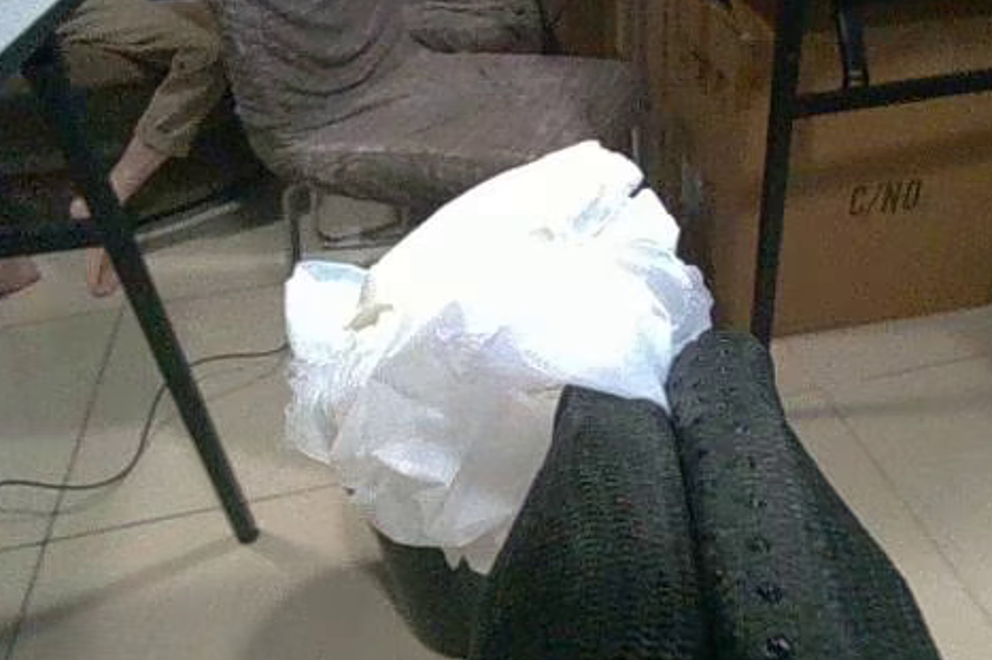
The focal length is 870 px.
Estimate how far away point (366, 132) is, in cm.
108.3
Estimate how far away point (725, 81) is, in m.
1.152
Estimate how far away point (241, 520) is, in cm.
105.7
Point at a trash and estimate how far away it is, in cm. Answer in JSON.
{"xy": [544, 283], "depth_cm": 10.2}
